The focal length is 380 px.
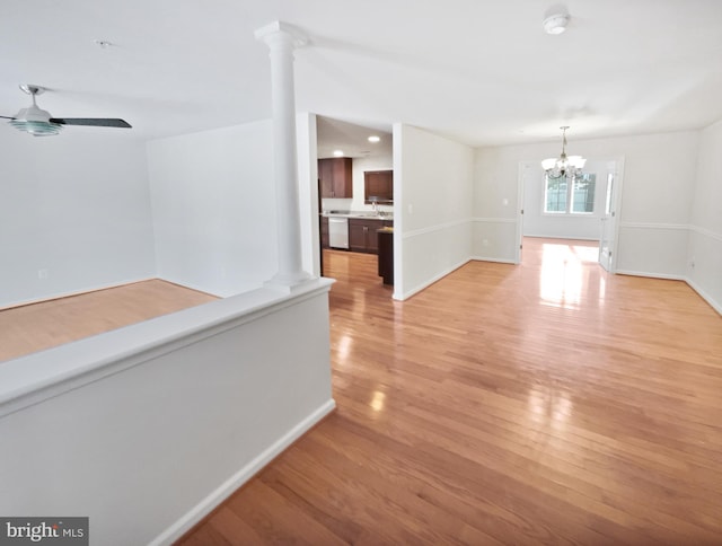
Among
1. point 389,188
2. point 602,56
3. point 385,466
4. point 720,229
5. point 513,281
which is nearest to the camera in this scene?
point 385,466

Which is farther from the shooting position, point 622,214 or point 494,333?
point 622,214

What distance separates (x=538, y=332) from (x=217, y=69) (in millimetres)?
3800

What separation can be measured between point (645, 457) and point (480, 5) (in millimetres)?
2561

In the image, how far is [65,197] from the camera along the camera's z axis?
564 centimetres

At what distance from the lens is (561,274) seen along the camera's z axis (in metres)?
6.57

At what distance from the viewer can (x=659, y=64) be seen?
2645mm

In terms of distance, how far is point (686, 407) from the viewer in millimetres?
2590

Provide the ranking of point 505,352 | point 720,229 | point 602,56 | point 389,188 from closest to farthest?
1. point 602,56
2. point 505,352
3. point 720,229
4. point 389,188

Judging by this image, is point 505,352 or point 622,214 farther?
point 622,214

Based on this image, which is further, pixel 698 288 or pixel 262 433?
pixel 698 288

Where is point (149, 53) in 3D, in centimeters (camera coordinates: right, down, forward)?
(-134, -139, 239)

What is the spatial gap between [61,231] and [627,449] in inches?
280

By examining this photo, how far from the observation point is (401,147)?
481cm

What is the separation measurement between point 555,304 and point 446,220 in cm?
232

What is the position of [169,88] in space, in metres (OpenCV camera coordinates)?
(-1.62, -1.56, 3.20)

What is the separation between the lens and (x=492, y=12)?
1891mm

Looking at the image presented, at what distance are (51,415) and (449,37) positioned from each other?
8.40 ft

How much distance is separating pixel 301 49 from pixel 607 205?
7.06 meters

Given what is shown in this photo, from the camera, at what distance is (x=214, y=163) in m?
5.33

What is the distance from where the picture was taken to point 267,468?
2.08m

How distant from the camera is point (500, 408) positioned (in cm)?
260

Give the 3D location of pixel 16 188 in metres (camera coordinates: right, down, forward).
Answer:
(-4.70, -1.15, 5.14)
